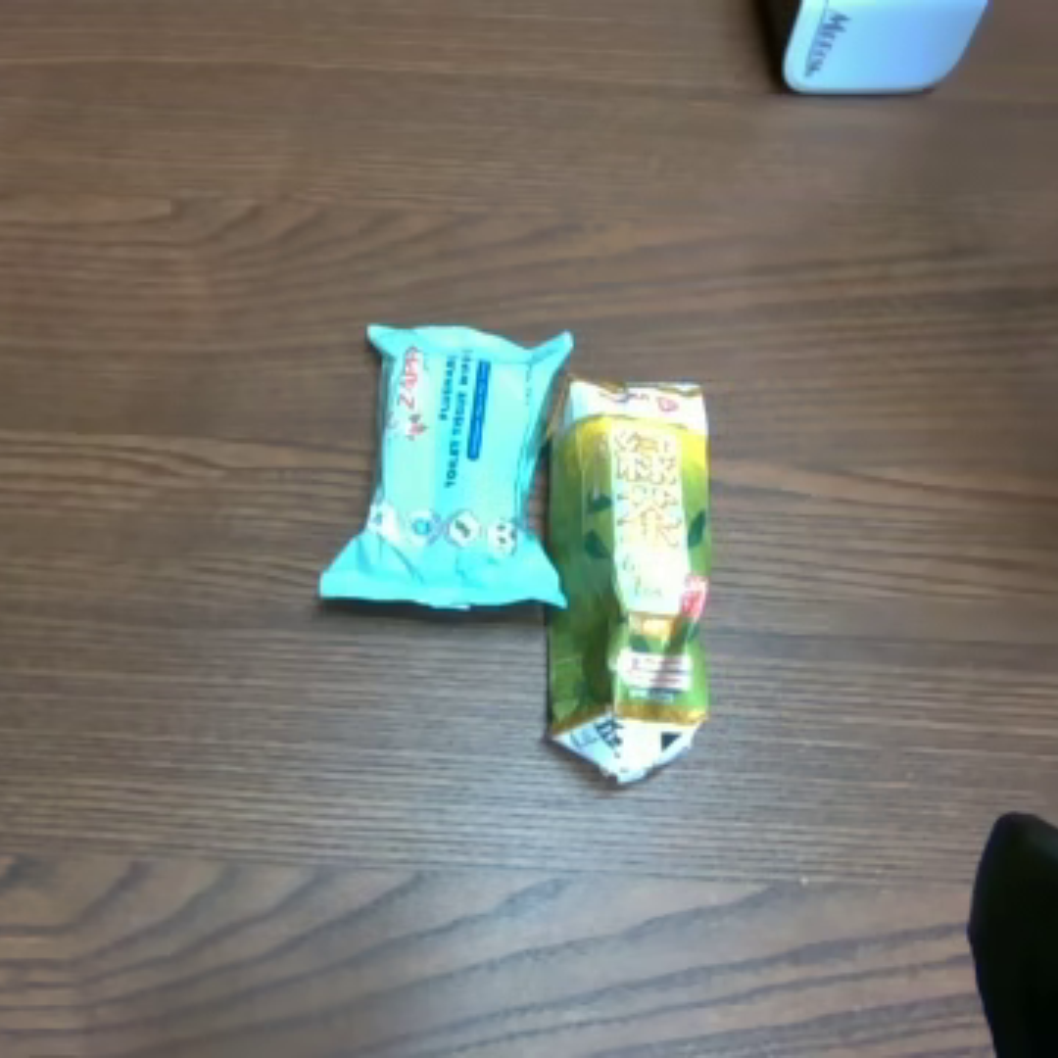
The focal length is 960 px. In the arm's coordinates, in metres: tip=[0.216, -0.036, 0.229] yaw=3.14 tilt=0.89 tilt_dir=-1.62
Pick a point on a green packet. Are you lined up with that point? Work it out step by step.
Green packet: pixel (633, 548)
Where the gripper would land, going straight down: (405, 936)
Offset right in the image ≈ 0.071 m
Offset up in the image ≈ 0.119 m
Image right, in the arm's axes = (cos(yaw), sin(yaw)) = (cos(3.14), sin(3.14)) = (-1.000, 0.002)
Image up, in the arm's axes = (-sin(yaw), cos(yaw)) = (-0.002, -1.000)
Move = offset right × image right + offset up × image up = 0.071 × (-1.000, 0.002) + 0.119 × (-0.002, -1.000) = (-0.071, -0.119) m
Target = tip + move = (0.216, -0.036) + (-0.071, -0.119) = (0.145, -0.155) m
Length of the move = √((-0.071)² + (-0.119)²) = 0.139 m
Lined up (within 0.02 m)? 0.139 ≥ 0.02, so no
